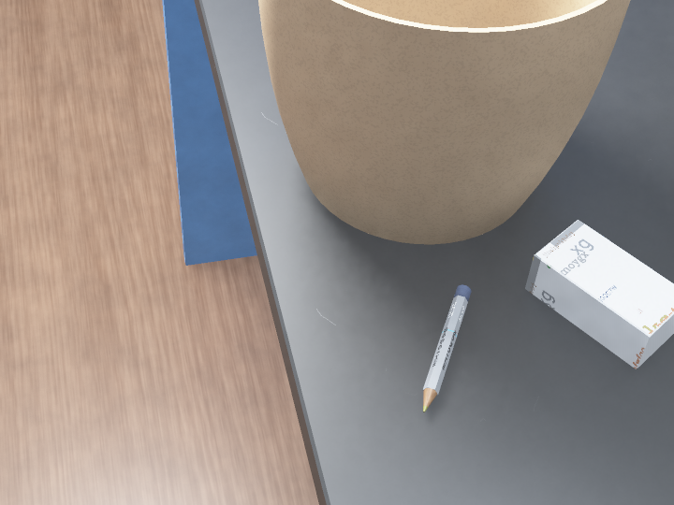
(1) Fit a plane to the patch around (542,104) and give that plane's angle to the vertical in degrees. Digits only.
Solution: 5
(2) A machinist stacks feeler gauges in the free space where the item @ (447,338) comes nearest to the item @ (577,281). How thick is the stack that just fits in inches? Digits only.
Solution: 1.5
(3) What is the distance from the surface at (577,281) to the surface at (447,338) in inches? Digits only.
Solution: 3.4
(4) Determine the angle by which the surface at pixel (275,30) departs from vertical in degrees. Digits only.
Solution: 3
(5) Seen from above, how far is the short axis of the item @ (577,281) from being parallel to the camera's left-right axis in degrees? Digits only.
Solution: 48
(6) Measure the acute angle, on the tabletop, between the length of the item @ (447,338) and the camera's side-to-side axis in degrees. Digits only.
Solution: 72
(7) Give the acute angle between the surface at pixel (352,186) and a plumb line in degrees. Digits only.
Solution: 14
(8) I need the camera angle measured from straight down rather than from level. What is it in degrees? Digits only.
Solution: 42
